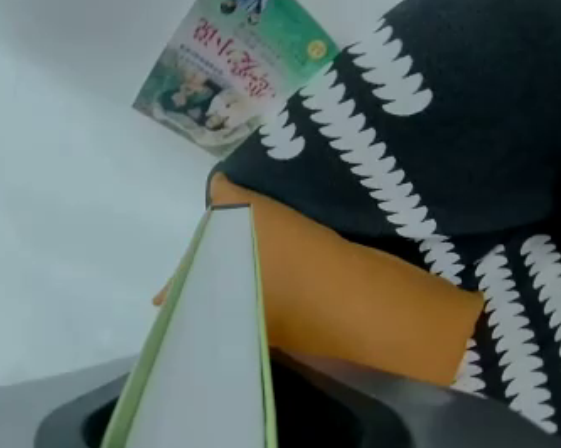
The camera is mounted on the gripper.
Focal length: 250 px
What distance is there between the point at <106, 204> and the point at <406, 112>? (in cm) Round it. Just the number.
54
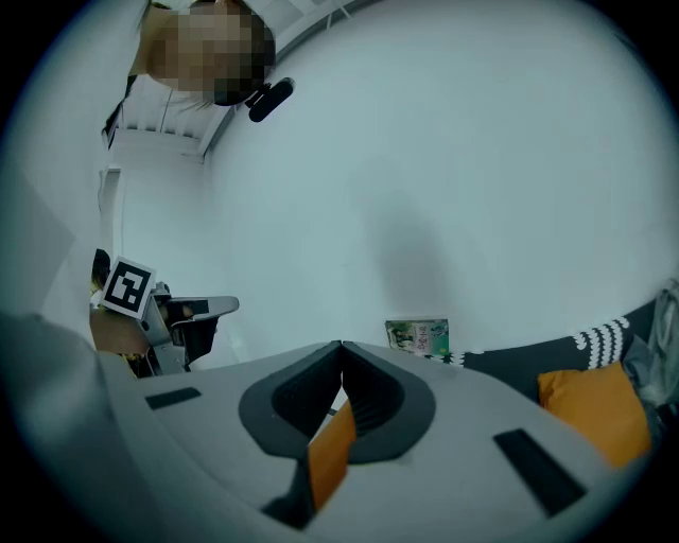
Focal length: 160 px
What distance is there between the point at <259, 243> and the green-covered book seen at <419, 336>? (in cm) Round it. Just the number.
100
